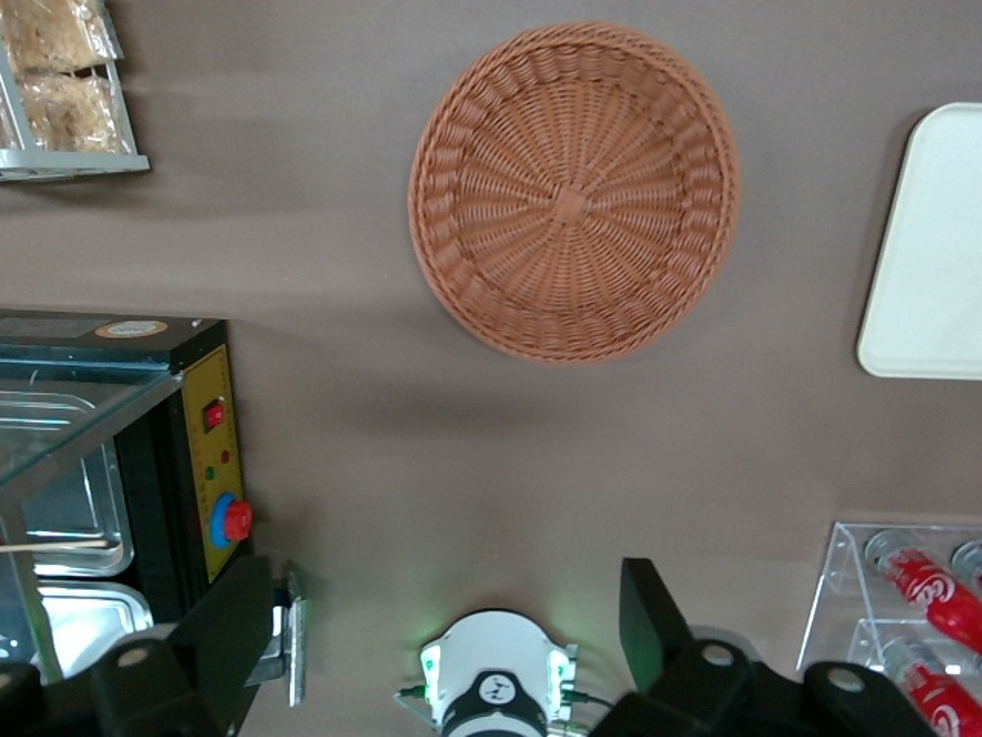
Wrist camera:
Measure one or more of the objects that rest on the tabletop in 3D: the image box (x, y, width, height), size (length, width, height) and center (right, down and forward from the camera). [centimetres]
1. round wicker basket: [408, 23, 332, 339]; [28.4, 28.2, 6.1]; [7.4, -15.2, 55.8] cm

